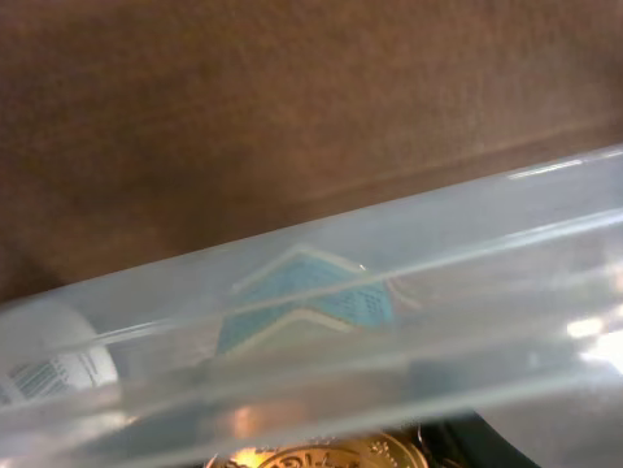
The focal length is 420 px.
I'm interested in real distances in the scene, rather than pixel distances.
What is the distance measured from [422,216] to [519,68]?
0.051 m

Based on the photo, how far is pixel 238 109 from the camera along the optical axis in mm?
128

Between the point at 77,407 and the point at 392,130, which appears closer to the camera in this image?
the point at 392,130

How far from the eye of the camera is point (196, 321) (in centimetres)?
14.5

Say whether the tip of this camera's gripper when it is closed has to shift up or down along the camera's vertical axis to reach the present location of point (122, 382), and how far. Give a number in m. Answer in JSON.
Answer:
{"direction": "down", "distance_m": 0.019}

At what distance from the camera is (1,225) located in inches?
5.64

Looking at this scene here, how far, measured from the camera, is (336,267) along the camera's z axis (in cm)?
13.9

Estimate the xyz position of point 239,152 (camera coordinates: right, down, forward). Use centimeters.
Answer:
(-2.2, -2.5, 13.1)

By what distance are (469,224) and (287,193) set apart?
0.059 metres

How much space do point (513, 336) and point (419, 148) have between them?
0.253 feet

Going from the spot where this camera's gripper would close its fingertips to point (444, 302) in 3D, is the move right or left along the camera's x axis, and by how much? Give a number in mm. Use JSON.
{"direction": "right", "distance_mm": 45}

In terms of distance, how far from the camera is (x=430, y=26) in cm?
11.8

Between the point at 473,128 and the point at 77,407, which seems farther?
the point at 77,407

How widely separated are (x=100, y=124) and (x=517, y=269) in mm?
143

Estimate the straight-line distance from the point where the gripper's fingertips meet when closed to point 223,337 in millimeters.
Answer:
60

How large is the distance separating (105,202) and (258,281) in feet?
0.185

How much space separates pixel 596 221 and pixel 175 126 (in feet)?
0.446

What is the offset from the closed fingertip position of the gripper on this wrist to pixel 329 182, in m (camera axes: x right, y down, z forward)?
(0.005, -0.050, 0.036)

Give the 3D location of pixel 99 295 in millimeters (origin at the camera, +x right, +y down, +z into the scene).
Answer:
(-71, 21, 141)

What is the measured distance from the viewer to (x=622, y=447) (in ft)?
0.489

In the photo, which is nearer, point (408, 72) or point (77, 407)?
point (408, 72)

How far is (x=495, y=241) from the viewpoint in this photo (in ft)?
0.447

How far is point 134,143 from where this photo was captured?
13.3 cm

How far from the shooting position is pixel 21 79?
0.426ft

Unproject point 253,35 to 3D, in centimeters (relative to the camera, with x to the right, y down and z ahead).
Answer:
(-1.7, -5.7, 12.2)
